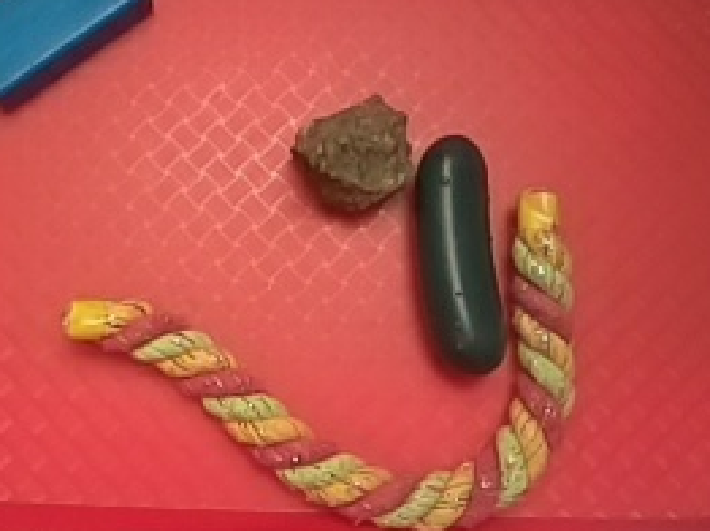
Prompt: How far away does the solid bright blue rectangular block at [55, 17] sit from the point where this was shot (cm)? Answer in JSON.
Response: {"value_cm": 28.3}

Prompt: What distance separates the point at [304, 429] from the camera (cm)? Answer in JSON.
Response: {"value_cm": 28.1}

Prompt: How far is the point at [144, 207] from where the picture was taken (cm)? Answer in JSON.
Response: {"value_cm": 29.1}

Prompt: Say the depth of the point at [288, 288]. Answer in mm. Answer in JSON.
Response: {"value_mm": 293}

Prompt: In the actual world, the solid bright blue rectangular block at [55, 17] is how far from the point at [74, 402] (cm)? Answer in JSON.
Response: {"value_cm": 12.6}

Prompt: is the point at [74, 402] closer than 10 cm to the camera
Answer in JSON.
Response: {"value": false}

